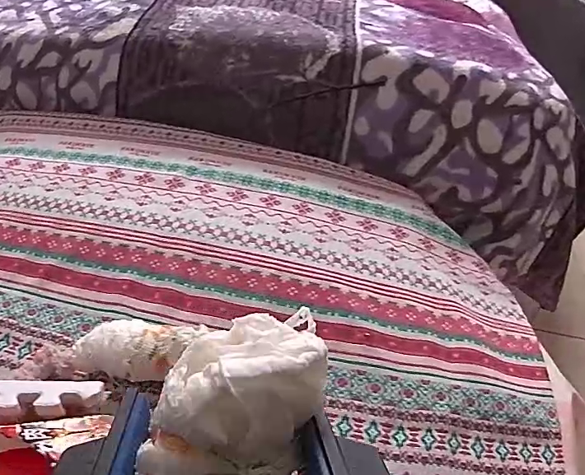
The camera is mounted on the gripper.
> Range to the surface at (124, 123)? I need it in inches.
20.6 inches.
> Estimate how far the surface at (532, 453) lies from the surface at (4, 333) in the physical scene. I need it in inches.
14.4 inches.
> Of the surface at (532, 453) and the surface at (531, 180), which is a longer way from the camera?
The surface at (531, 180).
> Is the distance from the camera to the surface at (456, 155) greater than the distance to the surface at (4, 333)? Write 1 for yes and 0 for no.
1
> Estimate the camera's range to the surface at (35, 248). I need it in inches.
14.3 inches.
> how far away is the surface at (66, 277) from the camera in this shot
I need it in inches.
13.7 inches.
